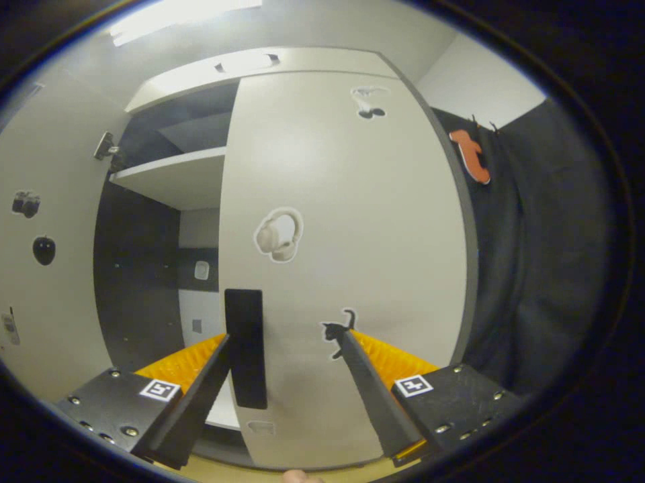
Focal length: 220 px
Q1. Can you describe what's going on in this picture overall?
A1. A gripper with two dark, orange-backed fingers is in front of a pale cabinet, seen through a round fisheye view. The left part of the cabinet is open, showing a mostly empty interior with a shelf, and several stickers decorate the pale doors. A dark curtain with a red-orange letter t hangs on the right, and a bright light shines overhead.

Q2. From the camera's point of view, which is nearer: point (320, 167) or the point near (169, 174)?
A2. Point (320, 167).

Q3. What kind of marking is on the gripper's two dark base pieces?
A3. Each one has a square black-and-white marker that looks like a coded tag.

